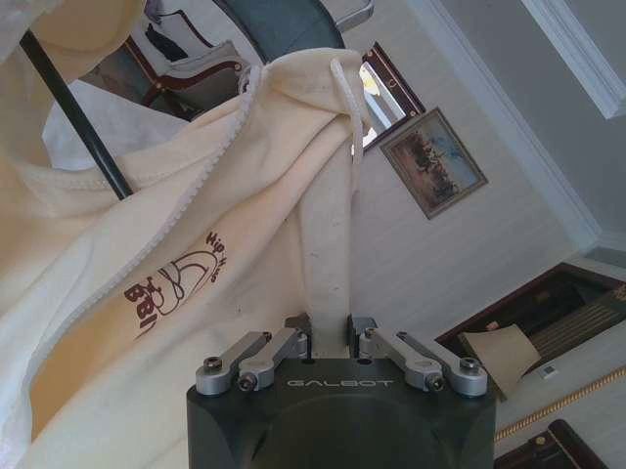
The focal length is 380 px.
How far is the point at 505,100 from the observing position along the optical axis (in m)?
3.275

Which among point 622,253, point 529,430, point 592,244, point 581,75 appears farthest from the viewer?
point 592,244

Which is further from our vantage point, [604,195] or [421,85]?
[421,85]

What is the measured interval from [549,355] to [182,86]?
3.181m

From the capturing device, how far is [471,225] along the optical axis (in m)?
3.458

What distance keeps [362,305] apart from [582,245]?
6.591 ft

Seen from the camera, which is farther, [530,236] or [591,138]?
[530,236]

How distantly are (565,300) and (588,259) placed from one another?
388 millimetres

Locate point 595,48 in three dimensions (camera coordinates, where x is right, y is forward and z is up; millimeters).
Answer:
(1702, 2248, 1124)

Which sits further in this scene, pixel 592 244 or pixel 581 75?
pixel 592 244

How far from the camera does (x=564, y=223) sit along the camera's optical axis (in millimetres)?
3334

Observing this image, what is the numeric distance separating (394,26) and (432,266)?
219.3 centimetres

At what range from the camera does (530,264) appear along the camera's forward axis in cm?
341.0

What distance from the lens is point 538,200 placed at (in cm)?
335.0

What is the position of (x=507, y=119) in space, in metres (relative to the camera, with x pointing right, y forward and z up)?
(1.742, 3.325, 1.034)

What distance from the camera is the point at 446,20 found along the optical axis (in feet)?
10.786

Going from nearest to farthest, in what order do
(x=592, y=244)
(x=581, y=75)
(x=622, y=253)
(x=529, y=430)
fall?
(x=529, y=430) → (x=581, y=75) → (x=622, y=253) → (x=592, y=244)

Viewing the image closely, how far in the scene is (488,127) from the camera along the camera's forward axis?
11.006 ft

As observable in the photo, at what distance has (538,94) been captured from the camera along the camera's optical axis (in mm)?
2836

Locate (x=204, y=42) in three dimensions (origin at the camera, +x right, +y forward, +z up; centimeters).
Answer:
(-97.3, 358.1, 184.1)

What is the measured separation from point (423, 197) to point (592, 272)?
4.672ft

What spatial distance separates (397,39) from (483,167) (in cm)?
138.1

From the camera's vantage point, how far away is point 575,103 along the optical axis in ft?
8.247
